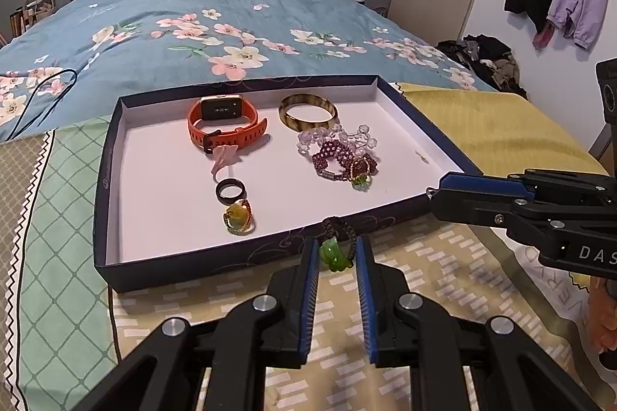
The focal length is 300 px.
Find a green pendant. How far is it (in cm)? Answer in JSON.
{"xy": [330, 253], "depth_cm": 12.6}
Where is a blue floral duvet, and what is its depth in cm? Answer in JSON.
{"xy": [160, 24], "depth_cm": 57.2}
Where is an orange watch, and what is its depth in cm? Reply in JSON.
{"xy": [230, 106], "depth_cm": 27.2}
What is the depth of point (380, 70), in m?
0.675
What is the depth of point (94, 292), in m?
0.128
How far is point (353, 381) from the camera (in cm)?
13.3
